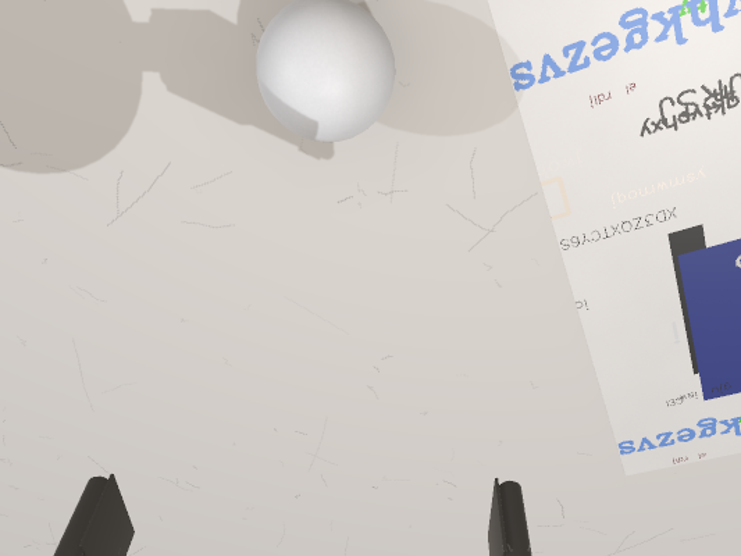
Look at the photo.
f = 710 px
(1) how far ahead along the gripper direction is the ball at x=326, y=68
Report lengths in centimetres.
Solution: around 9.8 cm
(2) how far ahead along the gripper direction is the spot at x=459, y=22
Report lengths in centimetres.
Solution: around 13.5 cm
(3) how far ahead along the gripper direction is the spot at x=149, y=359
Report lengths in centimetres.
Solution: around 13.9 cm
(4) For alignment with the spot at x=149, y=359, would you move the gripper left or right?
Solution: left
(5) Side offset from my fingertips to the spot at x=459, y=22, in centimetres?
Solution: right by 3.5 cm
